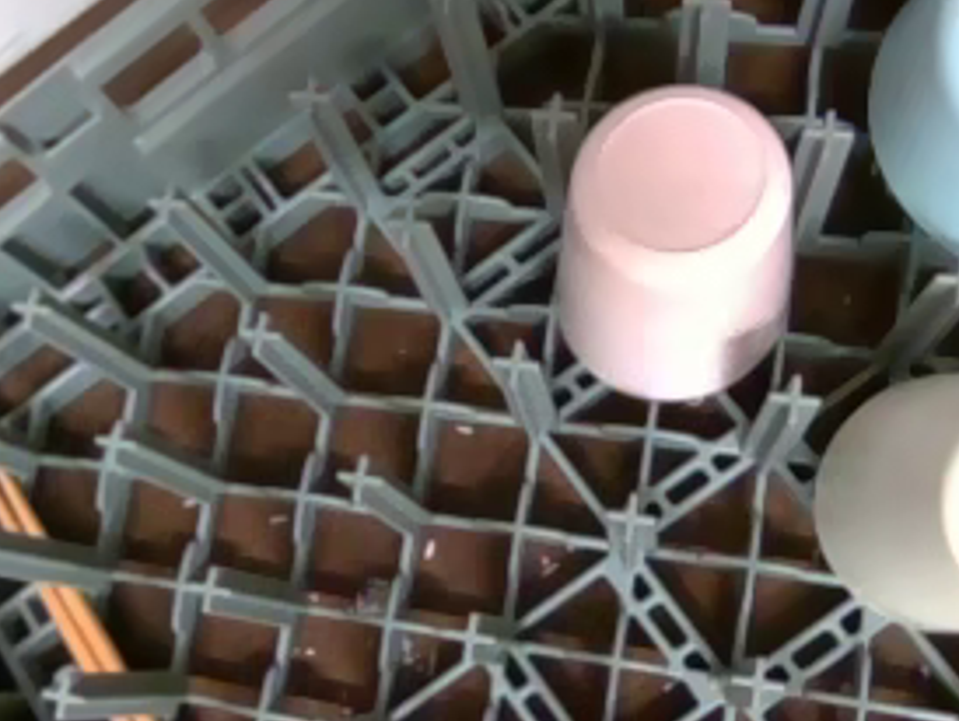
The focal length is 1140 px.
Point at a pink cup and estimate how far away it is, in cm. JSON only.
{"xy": [680, 187], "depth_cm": 29.6}
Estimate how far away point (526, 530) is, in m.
0.38
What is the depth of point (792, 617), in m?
0.37
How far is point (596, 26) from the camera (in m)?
0.40
